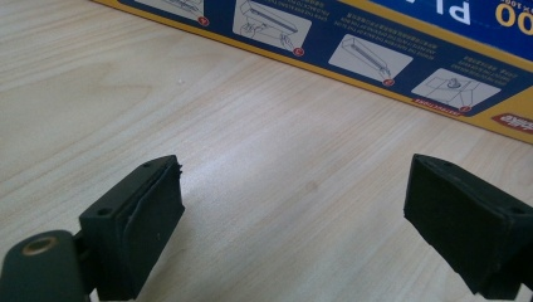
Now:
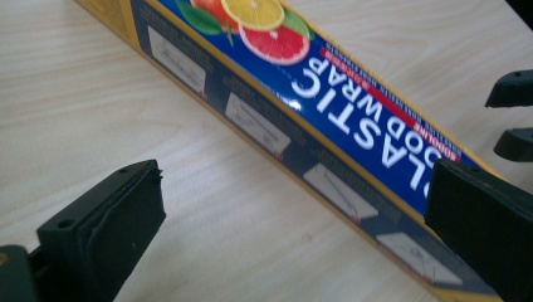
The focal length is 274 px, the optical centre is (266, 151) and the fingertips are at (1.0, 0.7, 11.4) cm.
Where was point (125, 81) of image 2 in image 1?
[82, 46]
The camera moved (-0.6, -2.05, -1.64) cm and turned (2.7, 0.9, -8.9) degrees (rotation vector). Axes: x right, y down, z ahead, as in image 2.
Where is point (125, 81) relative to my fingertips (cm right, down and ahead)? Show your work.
Same point in image 1: (82, 46)
Lens distortion: small
Corrected for the turn = (82, 46) rotated by (-2.7, -0.9, 8.9) degrees = (97, 32)
Parallax in y = 32 - 81 = -49 px
Pixels from centre = 32 - 151 = -119 px
Depth = (focal length * move down - pixels from centre * move ahead) / parallax = (274 * (-2.05) - (-119) * (-1.64)) / (-49) = (-561.7 - 195.16) / (-49) = -756.86 / (-49) = 15.4 cm
Right of the camera = (x - centre x) * depth / focal length = (125 - 266) * 15.4 / 274 = -7.9 cm
Down from the camera = (y - centre y) * depth / focal length = (81 - 151) * 15.4 / 274 = -3.9 cm
Offset = (right, down, depth) - fingertips = (-7.9, -3.9, 15.4) - (1.0, 0.7, 11.4) = (-8.9, -4.6, 4.0) cm
Between the fingers? no
